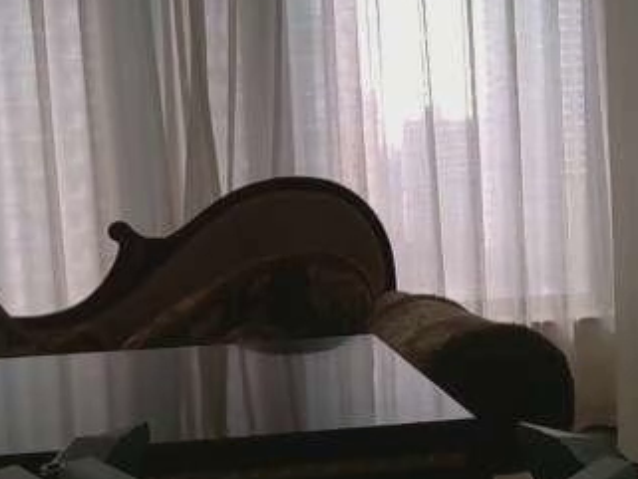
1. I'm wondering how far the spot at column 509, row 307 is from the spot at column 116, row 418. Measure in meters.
2.52 meters
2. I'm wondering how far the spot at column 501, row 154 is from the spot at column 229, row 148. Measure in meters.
1.05 meters
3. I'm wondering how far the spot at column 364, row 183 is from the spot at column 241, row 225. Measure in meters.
0.84 meters
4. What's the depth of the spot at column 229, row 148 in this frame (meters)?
2.89 meters
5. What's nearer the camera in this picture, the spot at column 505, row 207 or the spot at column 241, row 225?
the spot at column 241, row 225
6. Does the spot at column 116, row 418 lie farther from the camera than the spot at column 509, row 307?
no
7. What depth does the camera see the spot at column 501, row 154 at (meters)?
3.04 meters
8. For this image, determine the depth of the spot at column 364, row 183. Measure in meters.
2.99 meters
